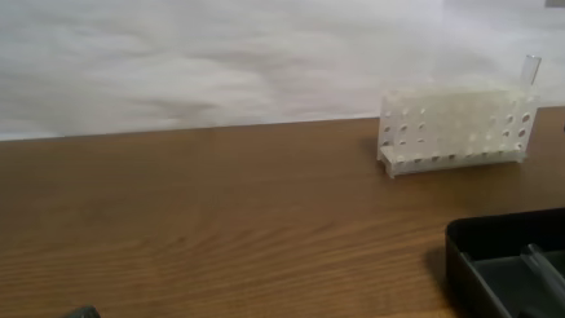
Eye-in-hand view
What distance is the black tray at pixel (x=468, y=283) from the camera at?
Approximately 30.0 centimetres
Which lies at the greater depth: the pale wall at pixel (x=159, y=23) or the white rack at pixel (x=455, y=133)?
The pale wall
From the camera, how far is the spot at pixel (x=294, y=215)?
Approximately 43.3 centimetres
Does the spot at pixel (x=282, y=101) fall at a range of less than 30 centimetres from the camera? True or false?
False
